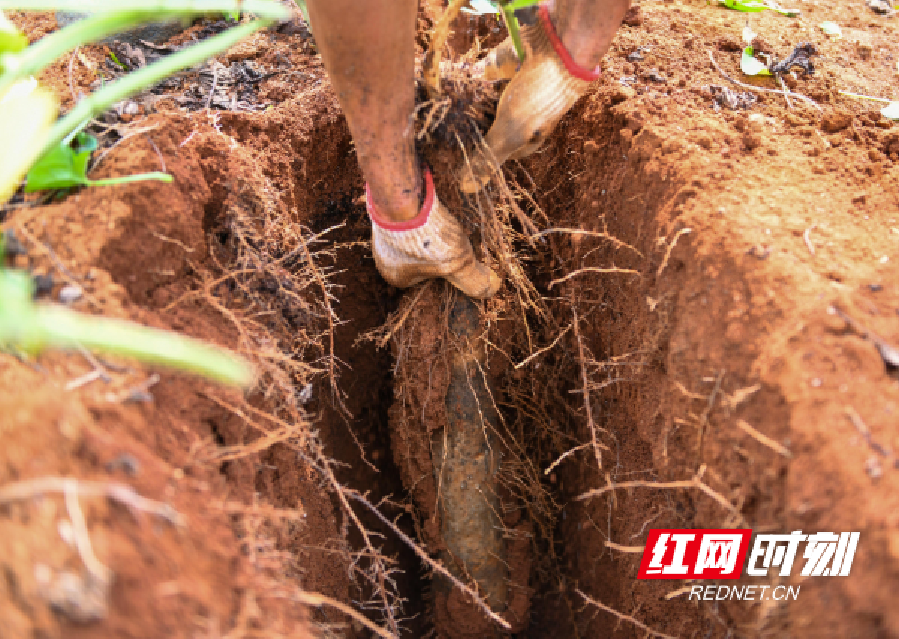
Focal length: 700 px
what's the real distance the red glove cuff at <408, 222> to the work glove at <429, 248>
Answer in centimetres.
4.1cm
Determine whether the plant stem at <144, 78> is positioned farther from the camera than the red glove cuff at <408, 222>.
No
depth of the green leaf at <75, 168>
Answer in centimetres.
61.0cm
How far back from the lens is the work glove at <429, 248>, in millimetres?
737mm
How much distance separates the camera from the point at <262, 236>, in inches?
28.9in
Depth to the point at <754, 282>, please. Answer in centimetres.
62.7cm
